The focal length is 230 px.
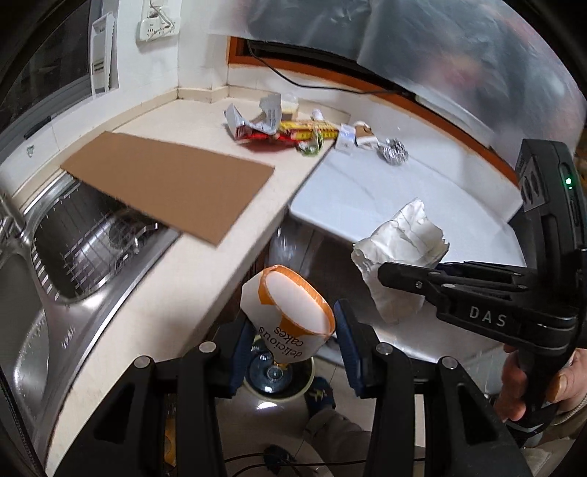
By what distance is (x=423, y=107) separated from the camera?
15.70 inches

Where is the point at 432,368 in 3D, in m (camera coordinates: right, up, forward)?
(0.054, -0.047, 0.066)

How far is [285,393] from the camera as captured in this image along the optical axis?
0.67 metres

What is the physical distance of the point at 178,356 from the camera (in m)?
0.17

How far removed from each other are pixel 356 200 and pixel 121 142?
493mm

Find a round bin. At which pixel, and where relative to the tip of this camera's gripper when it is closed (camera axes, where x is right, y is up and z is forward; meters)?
(279, 374), offset (-0.048, -0.440, 0.621)

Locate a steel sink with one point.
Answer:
(73, 235)

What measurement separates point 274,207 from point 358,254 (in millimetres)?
151

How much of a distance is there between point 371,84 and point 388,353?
22.44 inches

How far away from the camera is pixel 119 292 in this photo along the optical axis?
186mm

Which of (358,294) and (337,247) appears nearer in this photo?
(337,247)

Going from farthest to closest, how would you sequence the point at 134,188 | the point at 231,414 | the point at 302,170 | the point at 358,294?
the point at 231,414
the point at 358,294
the point at 302,170
the point at 134,188

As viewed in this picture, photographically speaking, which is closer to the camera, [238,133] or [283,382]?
[238,133]

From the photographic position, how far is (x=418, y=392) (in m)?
0.06

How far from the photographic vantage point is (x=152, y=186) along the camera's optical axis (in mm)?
275

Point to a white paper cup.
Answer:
[290,312]

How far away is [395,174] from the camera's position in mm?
425

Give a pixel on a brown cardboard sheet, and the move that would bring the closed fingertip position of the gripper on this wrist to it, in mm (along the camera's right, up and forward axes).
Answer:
[169, 180], offset (-180, 133, 156)

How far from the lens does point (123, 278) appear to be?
19.7 cm

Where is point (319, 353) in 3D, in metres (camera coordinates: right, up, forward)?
(0.105, -0.407, 0.796)

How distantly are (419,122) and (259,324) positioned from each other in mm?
583
